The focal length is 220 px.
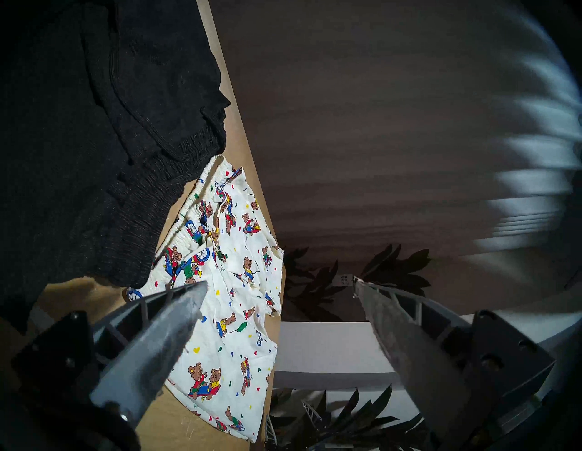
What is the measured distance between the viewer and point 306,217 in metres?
1.372

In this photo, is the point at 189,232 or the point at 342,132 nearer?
the point at 189,232

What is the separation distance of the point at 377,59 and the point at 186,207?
0.948 meters

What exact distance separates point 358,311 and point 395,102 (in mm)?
1141

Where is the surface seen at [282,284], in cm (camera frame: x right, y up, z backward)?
(-1.4, -22.7, -82.6)

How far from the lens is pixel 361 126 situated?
0.973 meters

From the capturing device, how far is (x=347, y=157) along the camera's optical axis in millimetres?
1081

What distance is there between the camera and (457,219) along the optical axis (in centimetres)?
129.7

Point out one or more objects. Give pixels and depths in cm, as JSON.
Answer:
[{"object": "bear pants", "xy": [233, 315], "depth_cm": 36.0}, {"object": "black pants", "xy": [79, 142], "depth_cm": 12.5}]

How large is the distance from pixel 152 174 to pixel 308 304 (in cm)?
131.1

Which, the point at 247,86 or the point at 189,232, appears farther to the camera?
the point at 247,86

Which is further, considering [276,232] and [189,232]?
[276,232]

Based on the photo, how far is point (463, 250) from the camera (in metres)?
1.498

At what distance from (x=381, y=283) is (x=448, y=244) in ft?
2.100

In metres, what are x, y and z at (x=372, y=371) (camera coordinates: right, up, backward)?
(0.327, -0.561, -0.770)

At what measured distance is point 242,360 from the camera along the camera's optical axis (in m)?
0.414

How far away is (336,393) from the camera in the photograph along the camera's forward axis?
45.72 inches

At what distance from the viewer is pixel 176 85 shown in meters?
0.236
